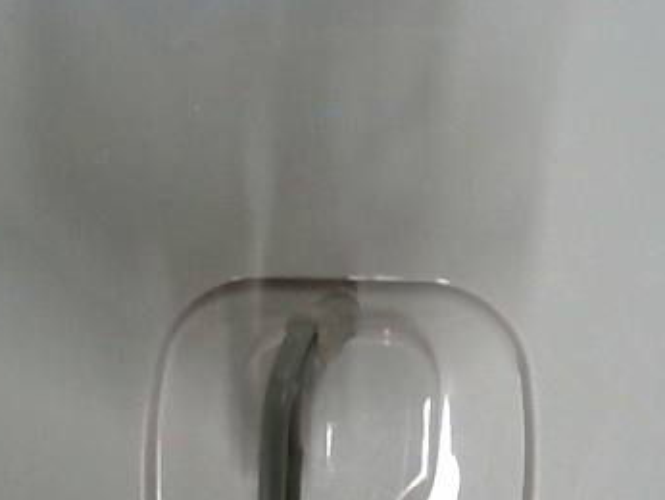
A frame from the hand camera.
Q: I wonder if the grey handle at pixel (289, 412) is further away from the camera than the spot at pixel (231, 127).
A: no
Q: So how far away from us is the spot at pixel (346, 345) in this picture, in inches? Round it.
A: I'd estimate 8 in.
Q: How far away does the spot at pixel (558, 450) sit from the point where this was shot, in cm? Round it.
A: Approximately 22 cm.
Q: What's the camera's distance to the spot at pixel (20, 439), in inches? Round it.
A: It's 9 in away.
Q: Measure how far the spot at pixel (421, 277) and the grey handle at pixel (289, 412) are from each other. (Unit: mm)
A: That's roughly 62 mm.
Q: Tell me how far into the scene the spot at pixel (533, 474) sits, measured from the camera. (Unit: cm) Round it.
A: I'd say 22 cm.
